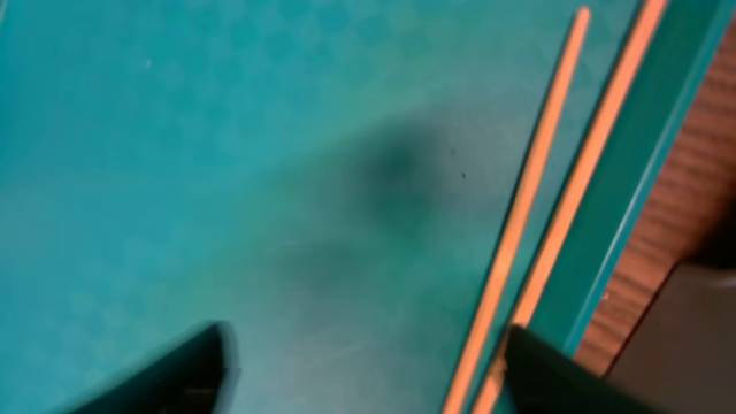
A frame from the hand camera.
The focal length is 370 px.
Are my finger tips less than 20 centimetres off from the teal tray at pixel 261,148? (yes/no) Yes
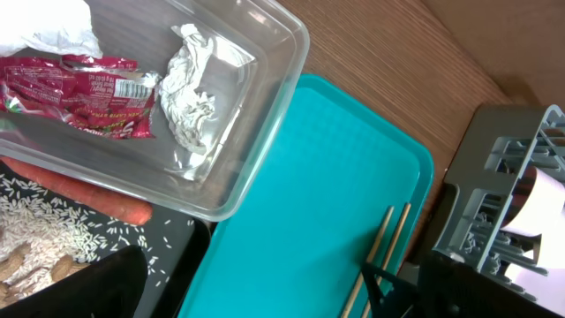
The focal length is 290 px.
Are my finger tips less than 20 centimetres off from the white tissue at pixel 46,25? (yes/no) No
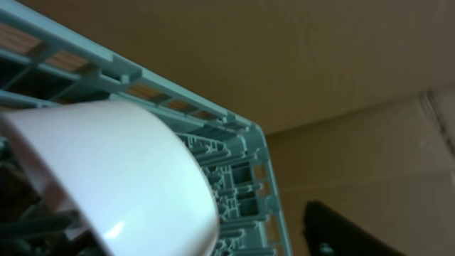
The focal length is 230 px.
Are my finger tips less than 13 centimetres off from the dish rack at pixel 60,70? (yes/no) No
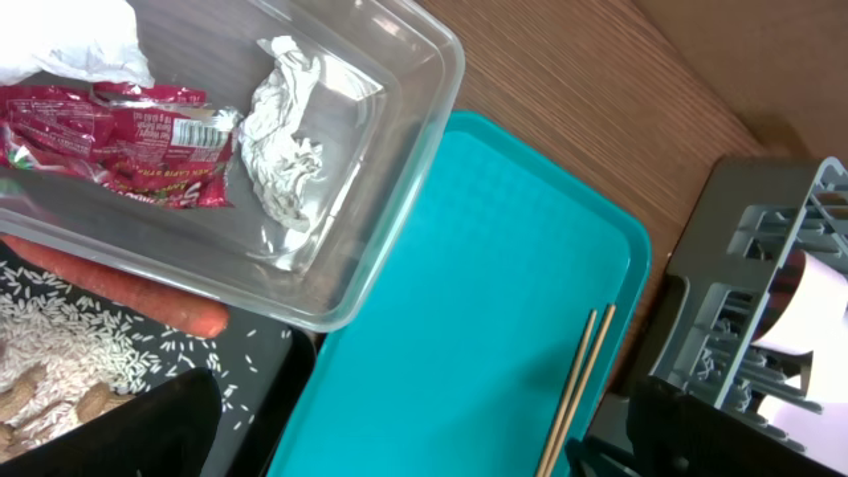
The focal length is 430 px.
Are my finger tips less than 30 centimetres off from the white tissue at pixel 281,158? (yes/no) Yes
